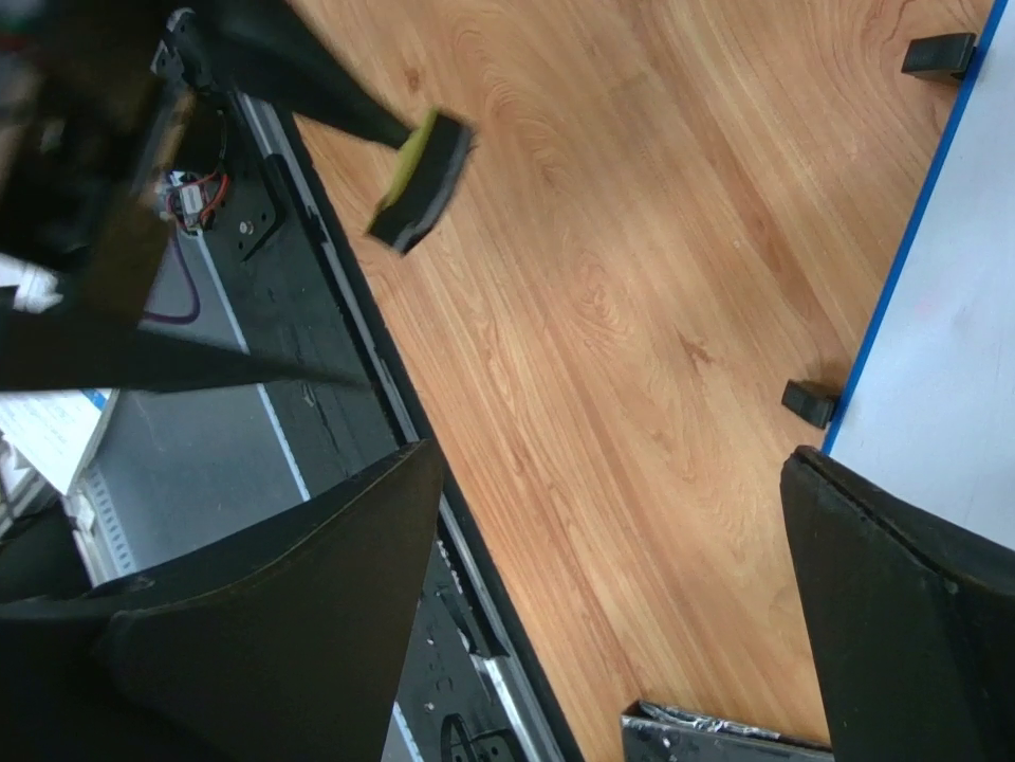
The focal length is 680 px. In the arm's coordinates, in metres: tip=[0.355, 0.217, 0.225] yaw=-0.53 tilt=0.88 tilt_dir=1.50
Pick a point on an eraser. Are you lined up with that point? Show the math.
Eraser: at (419, 175)
Where the gripper would land, going straight down: (818, 369)
Error right in the picture ≈ -0.090 m
Error up in the picture ≈ 0.075 m
Picture right, in the arm's axes = (cos(yaw), sin(yaw)) = (cos(-0.53), sin(-0.53)) = (0.863, -0.506)
Picture up, in the arm's axes = (-sin(yaw), cos(yaw)) = (0.506, 0.863)
Move = error right * picture right + error up * picture up = -0.090 * (0.863, -0.506) + 0.075 * (0.506, 0.863) = (-0.040, 0.110) m
Target = tip + move = (0.355, 0.217) + (-0.040, 0.110) = (0.315, 0.327) m
Distance to move = sqrt((-0.040)^2 + 0.110^2) = 0.117 m
Lined up (within 0.02 m)? 0.117 >= 0.02, so no
